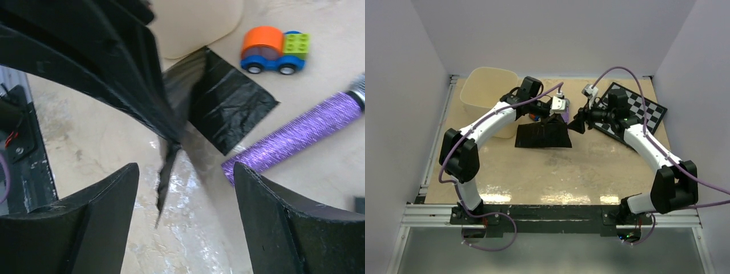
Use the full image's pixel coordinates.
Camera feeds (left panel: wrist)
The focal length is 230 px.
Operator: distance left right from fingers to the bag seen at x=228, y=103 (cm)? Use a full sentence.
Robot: Measured left/right from the fingertips, the bag seen at x=228, y=103 sits 6.8 cm to the right.
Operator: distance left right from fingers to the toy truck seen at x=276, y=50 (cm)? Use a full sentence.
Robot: Measured left/right from the fingertips, the toy truck seen at x=276, y=50 sits 13.1 cm to the right.
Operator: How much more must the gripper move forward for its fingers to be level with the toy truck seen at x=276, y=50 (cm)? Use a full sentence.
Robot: The forward offset of the toy truck seen at x=276, y=50 from the gripper's fingertips along the tool axis is 22.4 cm.
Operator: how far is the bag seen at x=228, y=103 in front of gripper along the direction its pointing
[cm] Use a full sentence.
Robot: The axial distance from the jaws to the bag seen at x=228, y=103 is 19.9 cm.
